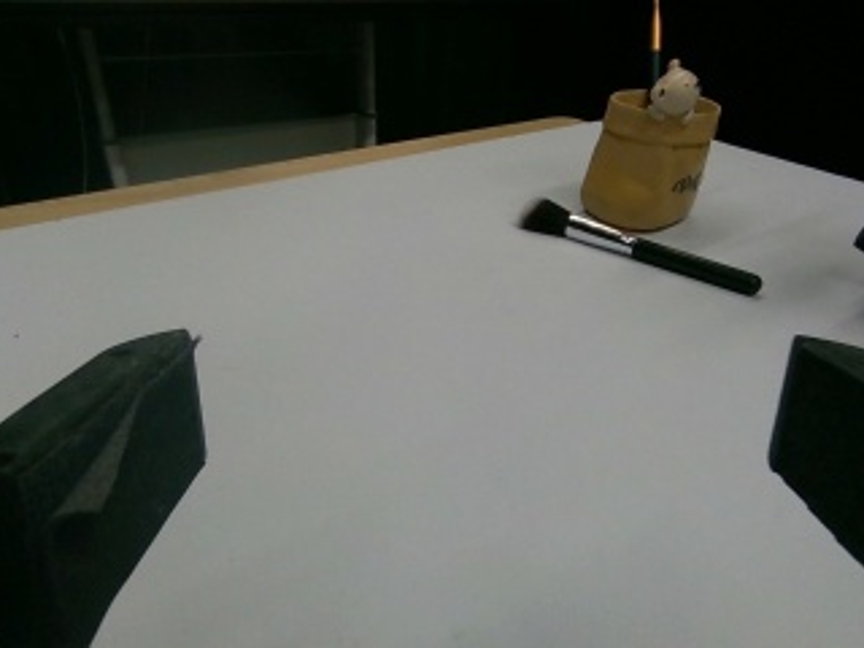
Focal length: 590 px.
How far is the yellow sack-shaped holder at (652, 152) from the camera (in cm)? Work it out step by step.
True size ≈ 7.2 cm
Opposite edges: (597, 144), (701, 175)
Size in the image = sqrt((701 - 597)^2 + (175 - 144)^2) = 109 px
Depth = focal length * true size / size in the image = 590 * 7.2 / 109 = 39.0 cm
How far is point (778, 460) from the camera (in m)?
0.089
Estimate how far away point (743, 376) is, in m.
0.270
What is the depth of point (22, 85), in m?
1.422
